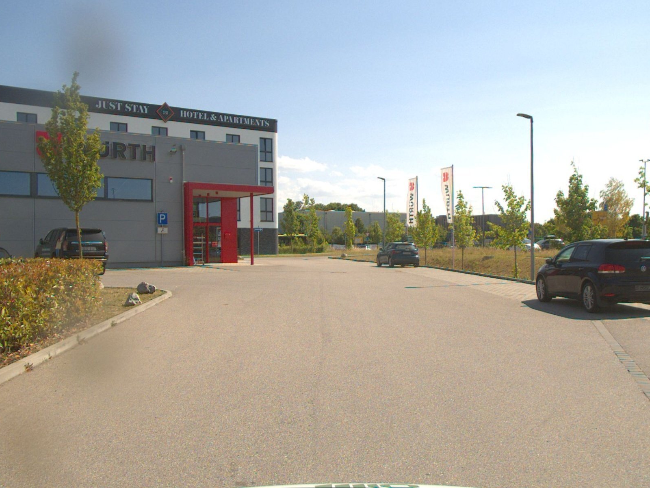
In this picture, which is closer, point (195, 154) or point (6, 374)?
point (6, 374)

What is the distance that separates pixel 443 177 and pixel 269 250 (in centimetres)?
2942

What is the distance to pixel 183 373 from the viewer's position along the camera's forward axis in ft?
24.9

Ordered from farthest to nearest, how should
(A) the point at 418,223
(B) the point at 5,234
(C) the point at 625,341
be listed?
(A) the point at 418,223 → (B) the point at 5,234 → (C) the point at 625,341

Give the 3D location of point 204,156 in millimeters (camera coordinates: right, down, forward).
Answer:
(-6758, -4671, 36756)

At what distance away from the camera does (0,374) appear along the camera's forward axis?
7049 mm

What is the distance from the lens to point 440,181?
4892 cm

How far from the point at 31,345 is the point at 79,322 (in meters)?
2.27

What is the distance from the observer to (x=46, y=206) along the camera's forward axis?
3205cm

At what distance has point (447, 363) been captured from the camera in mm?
8085

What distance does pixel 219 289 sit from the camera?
66.6 feet

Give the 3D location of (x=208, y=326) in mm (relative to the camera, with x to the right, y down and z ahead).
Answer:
(-2055, 1392, 11627)

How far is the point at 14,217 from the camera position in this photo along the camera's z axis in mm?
31225

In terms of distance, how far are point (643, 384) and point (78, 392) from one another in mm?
5926

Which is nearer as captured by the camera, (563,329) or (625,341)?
(625,341)

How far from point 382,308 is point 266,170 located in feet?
197

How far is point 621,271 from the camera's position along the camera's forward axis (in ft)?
43.7

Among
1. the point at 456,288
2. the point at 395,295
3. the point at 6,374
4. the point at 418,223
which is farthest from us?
the point at 418,223

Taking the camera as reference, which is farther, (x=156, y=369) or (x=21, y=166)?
(x=21, y=166)

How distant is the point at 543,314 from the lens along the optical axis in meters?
13.3

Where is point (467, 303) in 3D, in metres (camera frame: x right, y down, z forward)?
(3.38, 1.34, 15.56)

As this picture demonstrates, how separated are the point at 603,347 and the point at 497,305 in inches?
225

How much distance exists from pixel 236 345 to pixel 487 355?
11.5 ft
